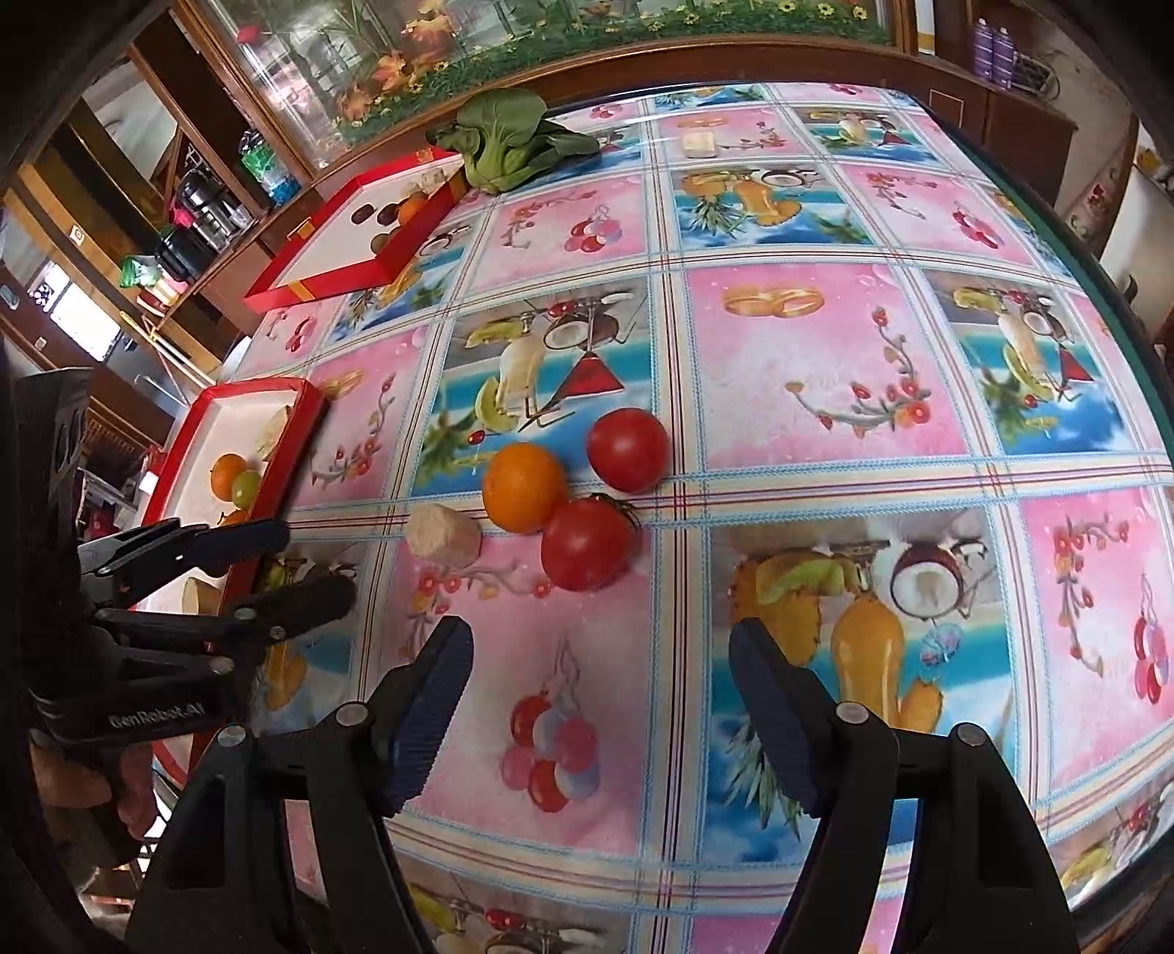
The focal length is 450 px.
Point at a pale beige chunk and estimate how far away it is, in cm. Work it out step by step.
Pixel: (442, 536)
Opposite edges: (434, 564), (453, 509)
Size in pixels = √((453 - 434)² + (564 - 509)²) = 58 px
Physical size ≈ 2.3 cm
Depth = focal length × physical size / size in pixels = 450 × 2.3 / 58 = 17.8 cm
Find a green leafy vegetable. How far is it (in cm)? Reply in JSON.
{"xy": [507, 140], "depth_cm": 29.3}
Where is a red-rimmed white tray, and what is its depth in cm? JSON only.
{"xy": [294, 441], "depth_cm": 24.3}
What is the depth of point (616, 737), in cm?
14.6
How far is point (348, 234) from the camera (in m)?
0.400
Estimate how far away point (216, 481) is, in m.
0.236
